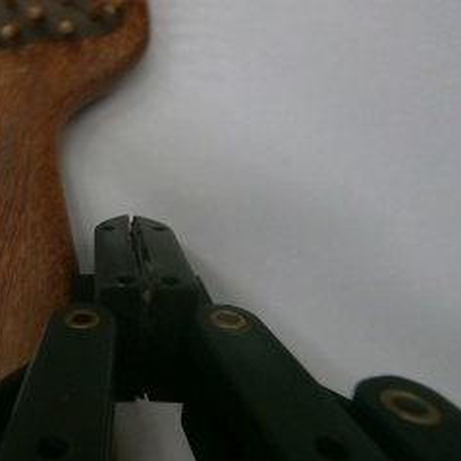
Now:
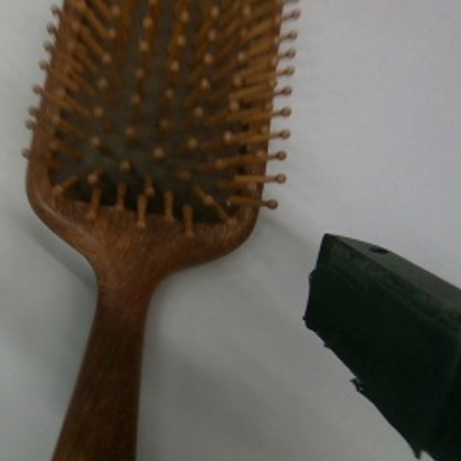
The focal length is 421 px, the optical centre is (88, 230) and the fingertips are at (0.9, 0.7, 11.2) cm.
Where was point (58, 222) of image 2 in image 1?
out of view
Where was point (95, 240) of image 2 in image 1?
out of view
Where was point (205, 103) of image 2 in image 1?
out of view
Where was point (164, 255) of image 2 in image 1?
[55, 78]
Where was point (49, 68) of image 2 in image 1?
out of view
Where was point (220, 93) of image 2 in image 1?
out of view
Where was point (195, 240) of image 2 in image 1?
[87, 55]
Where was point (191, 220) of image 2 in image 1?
[76, 38]
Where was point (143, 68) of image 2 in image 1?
out of view
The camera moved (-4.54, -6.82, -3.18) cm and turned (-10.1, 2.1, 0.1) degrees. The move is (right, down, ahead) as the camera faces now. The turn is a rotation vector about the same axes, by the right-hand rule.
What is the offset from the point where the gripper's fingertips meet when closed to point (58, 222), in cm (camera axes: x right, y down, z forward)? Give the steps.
Match in image 1: out of view, so can't triangulate
Depth by eye ≈ 13.9 cm
Right of the camera = (x - centre x) × depth / focal length = (58 - 88) × 13.9 / 421 = -1.0 cm
Down from the camera = (y - centre y) × depth / focal length = (222 - 230) × 13.9 / 421 = -0.3 cm
From the fingertips = (right, down, depth) - fingertips = (-1.0, -0.3, 13.9) - (0.9, 0.7, 11.2) = (-1.9, -1.0, 2.7) cm
Between the fingers? no
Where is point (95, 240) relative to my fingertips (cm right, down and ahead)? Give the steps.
Match in image 1: out of view, so can't triangulate
Depth by eye ≈ 13.8 cm
Right of the camera = (x - centre x) × depth / focal length = (95 - 88) × 13.8 / 421 = 0.2 cm
Down from the camera = (y - centre y) × depth / focal length = (240 - 230) × 13.8 / 421 = 0.3 cm
From the fingertips = (right, down, depth) - fingertips = (0.2, 0.3, 13.8) - (0.9, 0.7, 11.2) = (-0.7, -0.4, 2.6) cm
Between the fingers? no
